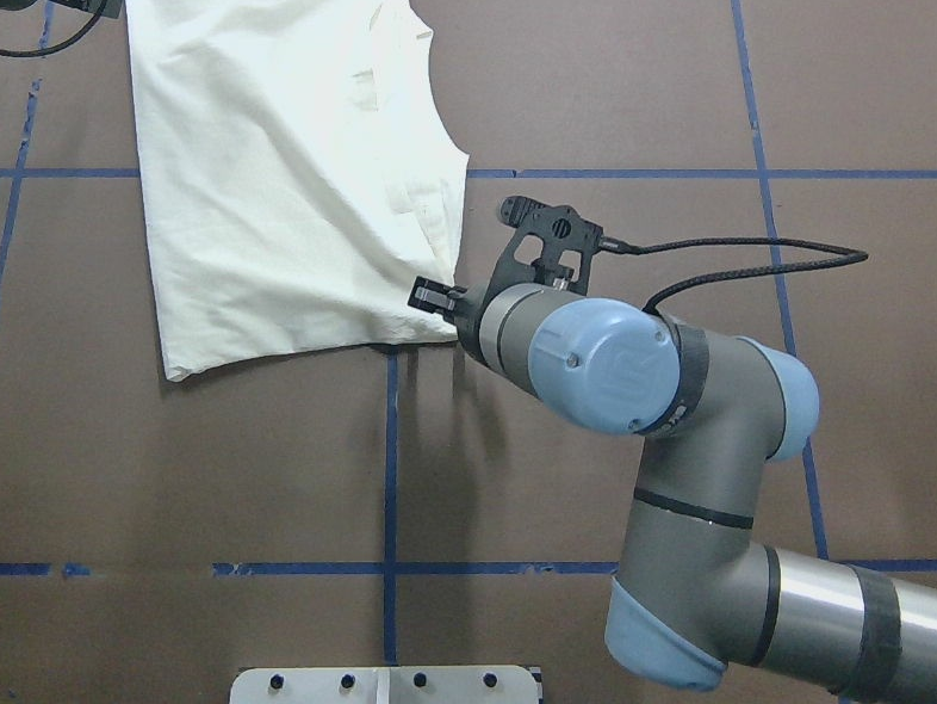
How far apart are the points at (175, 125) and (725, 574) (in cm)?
68.3
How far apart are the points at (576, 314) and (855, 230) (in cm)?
54.7
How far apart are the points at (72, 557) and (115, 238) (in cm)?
31.4
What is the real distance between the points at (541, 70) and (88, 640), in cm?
73.0
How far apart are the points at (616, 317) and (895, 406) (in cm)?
50.8
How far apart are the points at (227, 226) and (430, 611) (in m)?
0.420
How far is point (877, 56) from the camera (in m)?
0.957
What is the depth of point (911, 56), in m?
0.959
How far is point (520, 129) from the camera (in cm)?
92.3
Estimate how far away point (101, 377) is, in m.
0.817
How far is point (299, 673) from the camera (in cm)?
71.4
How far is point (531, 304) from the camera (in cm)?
55.6
